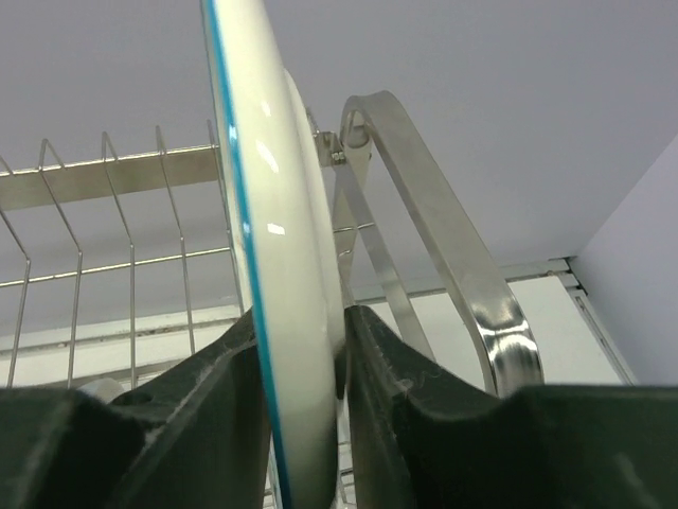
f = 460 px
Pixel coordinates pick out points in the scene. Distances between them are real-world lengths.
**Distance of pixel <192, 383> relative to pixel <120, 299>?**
roughly 545 mm

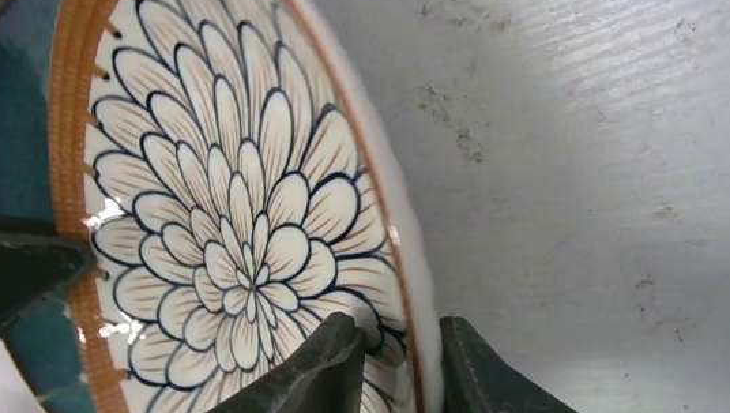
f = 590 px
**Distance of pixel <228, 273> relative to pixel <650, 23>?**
roughly 149 mm

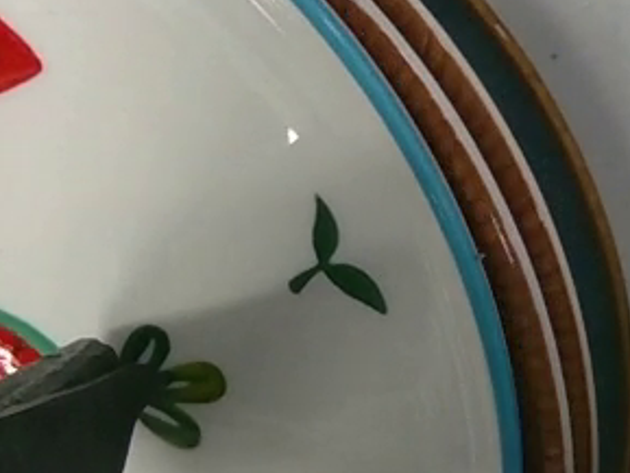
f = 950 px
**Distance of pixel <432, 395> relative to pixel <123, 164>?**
roughly 54 mm

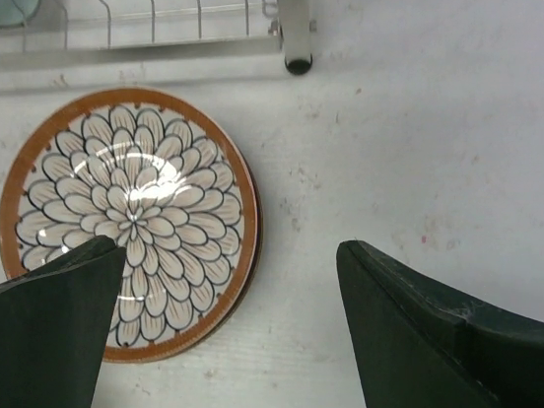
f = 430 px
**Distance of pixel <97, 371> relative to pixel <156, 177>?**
roughly 227 mm

